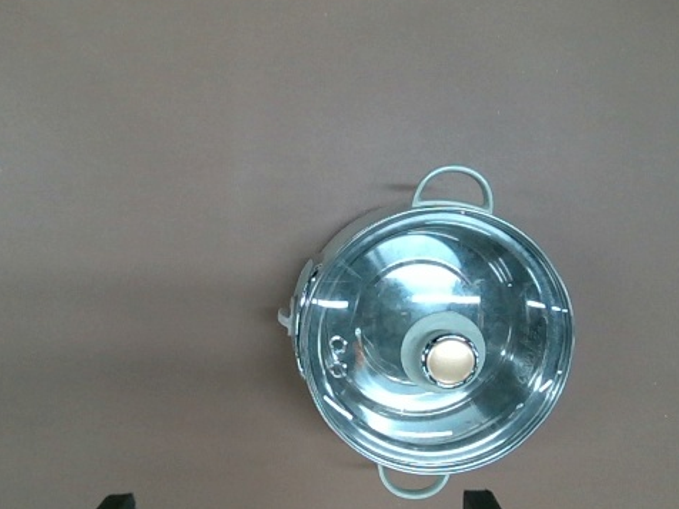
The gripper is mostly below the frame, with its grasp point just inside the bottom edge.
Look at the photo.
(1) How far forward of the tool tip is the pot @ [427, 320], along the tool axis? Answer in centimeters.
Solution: Approx. 30.0 cm.
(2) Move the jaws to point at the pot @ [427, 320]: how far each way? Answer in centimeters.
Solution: 8.9 cm to the right, 0.8 cm up.
